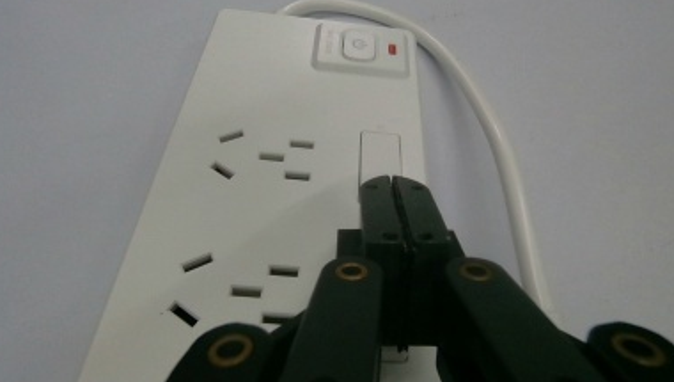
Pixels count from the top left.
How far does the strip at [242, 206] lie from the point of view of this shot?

11.5 centimeters.

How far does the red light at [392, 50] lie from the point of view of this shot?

15.6 centimeters.

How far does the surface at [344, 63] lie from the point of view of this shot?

14.9 centimeters.

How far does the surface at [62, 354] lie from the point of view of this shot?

11.4 centimeters.

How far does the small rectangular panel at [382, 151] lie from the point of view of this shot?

13.0 centimeters.

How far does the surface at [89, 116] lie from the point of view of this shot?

16.0 centimeters.

